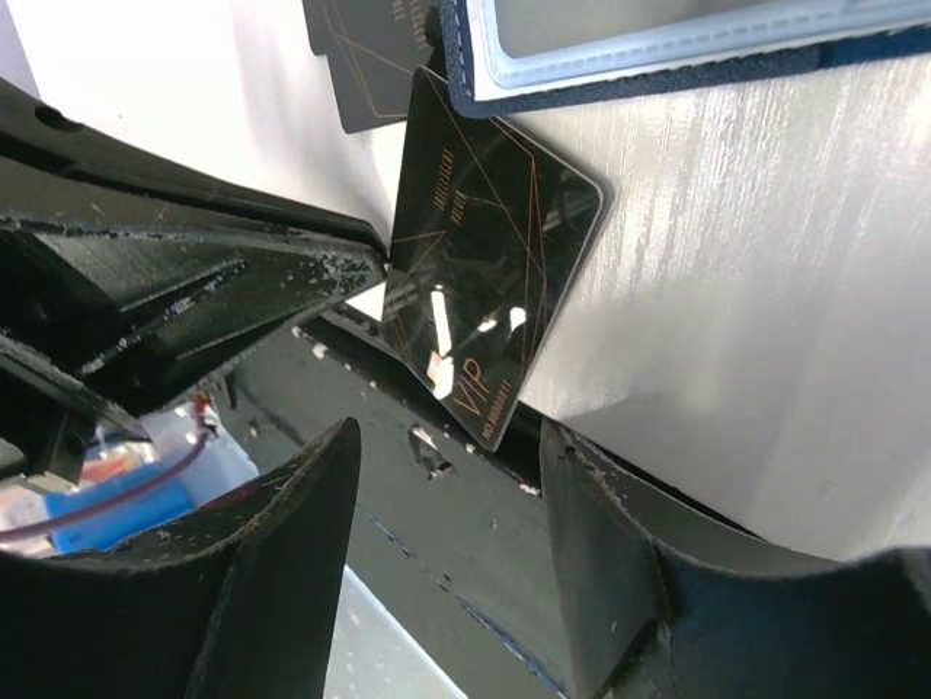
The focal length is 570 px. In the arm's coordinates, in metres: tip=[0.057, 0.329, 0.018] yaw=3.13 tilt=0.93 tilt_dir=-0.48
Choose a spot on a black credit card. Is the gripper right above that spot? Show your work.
Black credit card: pixel (376, 44)
Going straight down, the gripper lands at: (480, 417)
Error right in the picture ≈ -0.034 m
Error up in the picture ≈ 0.089 m
Picture right, in the arm's axes = (cos(yaw), sin(yaw)) = (cos(3.13), sin(3.13)) = (-1.000, 0.012)
Picture up, in the arm's axes = (-sin(yaw), cos(yaw)) = (-0.012, -1.000)
Move = error right * picture right + error up * picture up = -0.034 * (-1.000, 0.012) + 0.089 * (-0.012, -1.000) = (0.033, -0.089) m
Target = tip + move = (0.057, 0.329) + (0.033, -0.089) = (0.090, 0.240) m
Distance to move = sqrt(0.033^2 + (-0.089)^2) = 0.095 m
Lined up (within 0.02 m)? 0.095 >= 0.02, so no
